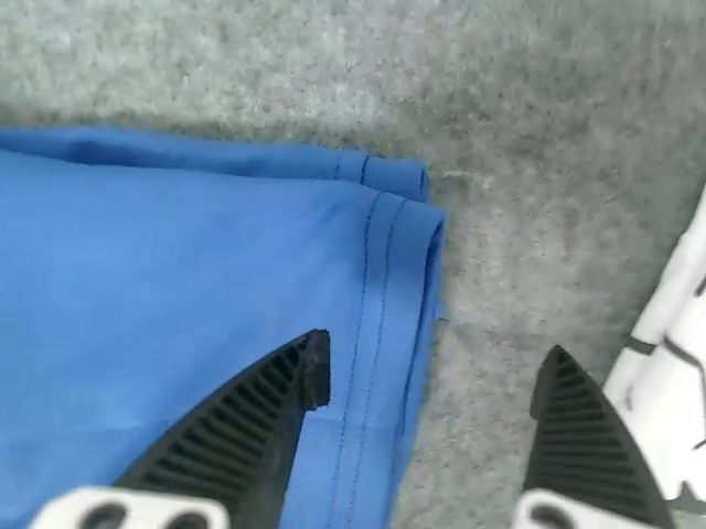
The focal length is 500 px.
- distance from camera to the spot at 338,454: 183 mm
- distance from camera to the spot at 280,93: 160 mm
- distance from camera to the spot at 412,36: 155 mm
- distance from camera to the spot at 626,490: 79 mm
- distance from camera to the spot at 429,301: 163 mm
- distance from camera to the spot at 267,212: 156 mm
